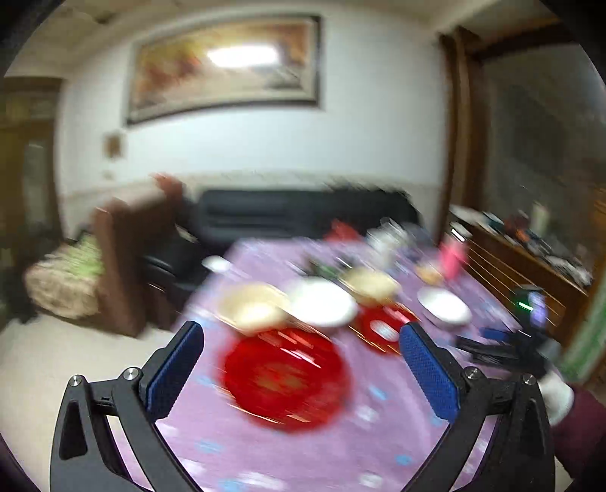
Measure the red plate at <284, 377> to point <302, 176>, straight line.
about 172.9 cm

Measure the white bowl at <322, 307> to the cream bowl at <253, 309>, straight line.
about 16.1 cm

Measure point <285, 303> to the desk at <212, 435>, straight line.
about 31.3 cm

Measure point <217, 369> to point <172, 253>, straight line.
about 122.6 cm

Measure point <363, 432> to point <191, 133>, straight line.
about 219.8 cm

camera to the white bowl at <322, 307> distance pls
about 54.6 cm

